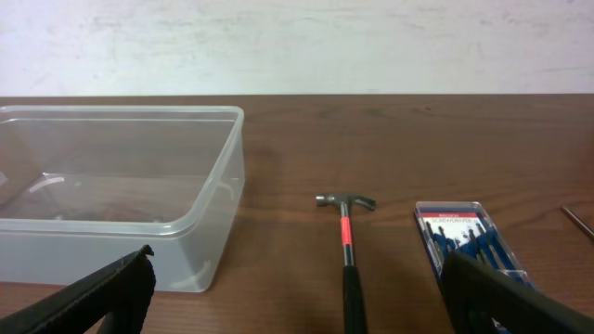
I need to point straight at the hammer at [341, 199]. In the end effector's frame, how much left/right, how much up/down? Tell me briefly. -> It's 52 mm right and 110 mm down.
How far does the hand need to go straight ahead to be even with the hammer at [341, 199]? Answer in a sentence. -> The fingertips would come level with the hammer at [341, 199] after a forward move of 230 mm.
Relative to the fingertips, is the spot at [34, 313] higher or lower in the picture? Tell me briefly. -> The spot at [34, 313] is lower in the picture.
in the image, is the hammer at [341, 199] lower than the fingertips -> No.
